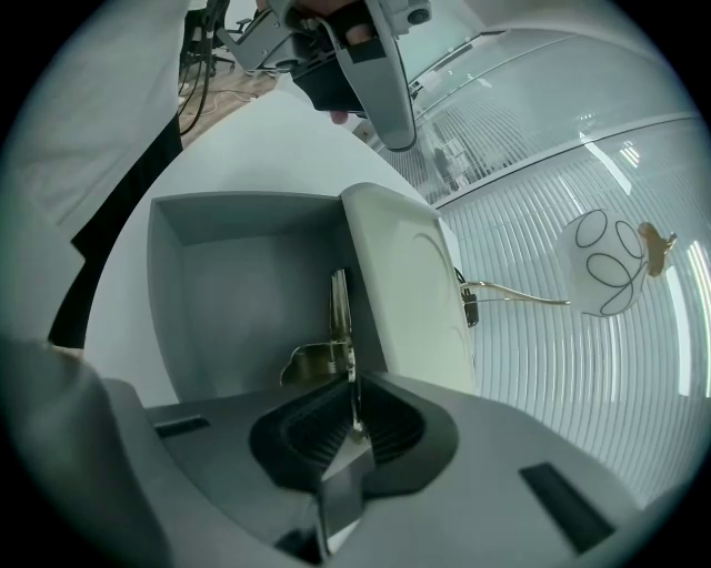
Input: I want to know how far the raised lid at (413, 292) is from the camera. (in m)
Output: 0.13
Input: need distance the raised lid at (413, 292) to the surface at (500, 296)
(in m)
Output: 0.40
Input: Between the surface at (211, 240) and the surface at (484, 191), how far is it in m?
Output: 0.74
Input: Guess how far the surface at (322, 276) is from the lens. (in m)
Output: 0.16
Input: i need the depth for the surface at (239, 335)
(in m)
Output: 0.11
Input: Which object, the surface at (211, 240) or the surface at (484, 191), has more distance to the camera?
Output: surface at (484, 191)
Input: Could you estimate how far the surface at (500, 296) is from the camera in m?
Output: 0.36
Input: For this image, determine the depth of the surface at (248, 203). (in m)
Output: 0.08
